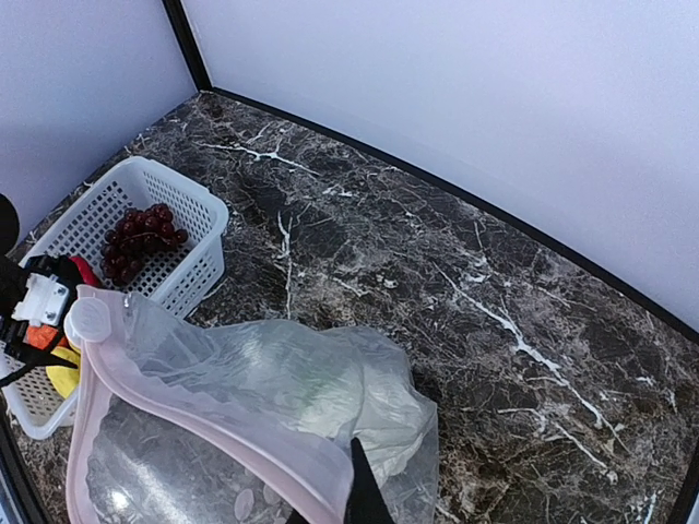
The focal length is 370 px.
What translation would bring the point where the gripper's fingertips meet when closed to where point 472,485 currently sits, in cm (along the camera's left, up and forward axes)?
(-13.0, -16.5, 21.2)

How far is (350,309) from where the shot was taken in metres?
0.429

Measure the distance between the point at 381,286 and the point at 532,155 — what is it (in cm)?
24.8

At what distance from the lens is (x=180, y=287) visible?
37.3cm

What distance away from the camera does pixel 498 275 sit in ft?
1.408

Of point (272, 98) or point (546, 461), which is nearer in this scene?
point (546, 461)

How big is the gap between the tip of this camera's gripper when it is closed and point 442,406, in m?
0.298

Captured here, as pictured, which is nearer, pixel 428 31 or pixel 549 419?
pixel 549 419

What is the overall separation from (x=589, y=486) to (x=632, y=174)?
0.338m

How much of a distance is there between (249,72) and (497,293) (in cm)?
61.9

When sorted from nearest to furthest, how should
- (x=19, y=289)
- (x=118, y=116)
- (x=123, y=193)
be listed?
1. (x=19, y=289)
2. (x=123, y=193)
3. (x=118, y=116)

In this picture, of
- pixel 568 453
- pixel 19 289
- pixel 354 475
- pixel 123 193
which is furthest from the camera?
pixel 123 193

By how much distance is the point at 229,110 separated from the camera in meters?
0.703

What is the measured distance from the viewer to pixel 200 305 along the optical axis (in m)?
0.456

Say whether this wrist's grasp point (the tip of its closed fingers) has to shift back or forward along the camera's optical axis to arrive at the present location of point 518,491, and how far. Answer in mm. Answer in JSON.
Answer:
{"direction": "forward", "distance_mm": 200}

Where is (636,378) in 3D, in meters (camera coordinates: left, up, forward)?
(-0.349, -0.136, 0.329)

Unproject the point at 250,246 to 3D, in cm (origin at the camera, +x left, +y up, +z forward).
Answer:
(12.0, 2.3, 49.8)

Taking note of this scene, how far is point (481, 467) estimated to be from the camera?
314 mm

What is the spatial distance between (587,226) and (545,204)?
0.064 meters

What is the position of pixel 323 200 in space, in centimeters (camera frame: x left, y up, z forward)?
(2.2, 8.9, 52.8)

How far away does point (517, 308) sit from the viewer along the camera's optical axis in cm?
40.2

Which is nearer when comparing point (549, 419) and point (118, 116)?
point (549, 419)

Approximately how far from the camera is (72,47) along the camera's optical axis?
0.530 metres

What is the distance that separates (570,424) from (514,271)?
19.6cm

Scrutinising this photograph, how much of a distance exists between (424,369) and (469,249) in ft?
0.548

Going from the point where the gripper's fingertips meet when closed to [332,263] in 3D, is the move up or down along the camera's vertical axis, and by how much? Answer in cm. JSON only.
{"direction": "up", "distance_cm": 5.1}

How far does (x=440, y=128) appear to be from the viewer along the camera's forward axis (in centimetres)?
47.9
